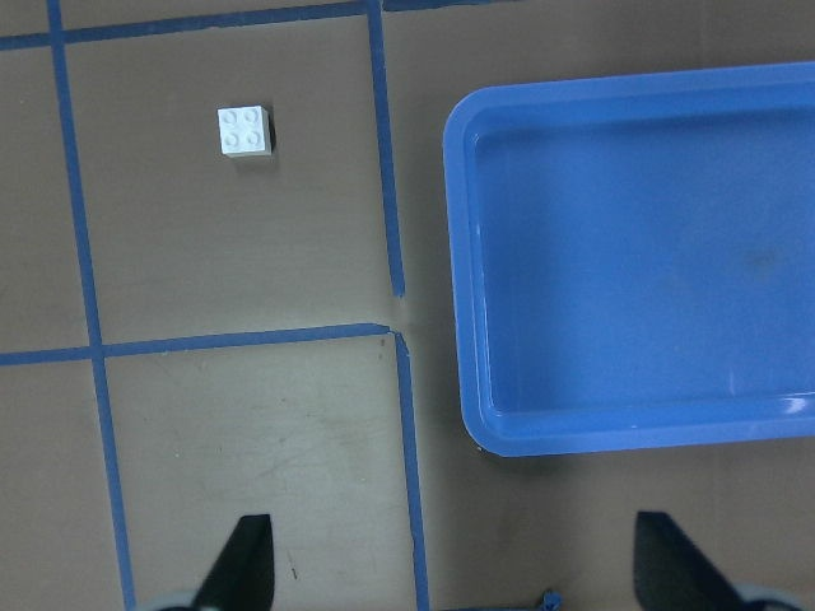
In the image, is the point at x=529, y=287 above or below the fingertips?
Above.
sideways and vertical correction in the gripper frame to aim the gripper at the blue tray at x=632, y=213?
15.2 cm right / 9.6 cm up.
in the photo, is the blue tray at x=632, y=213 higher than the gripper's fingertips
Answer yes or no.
Yes.
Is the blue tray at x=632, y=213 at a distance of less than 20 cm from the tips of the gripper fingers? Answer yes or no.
No.
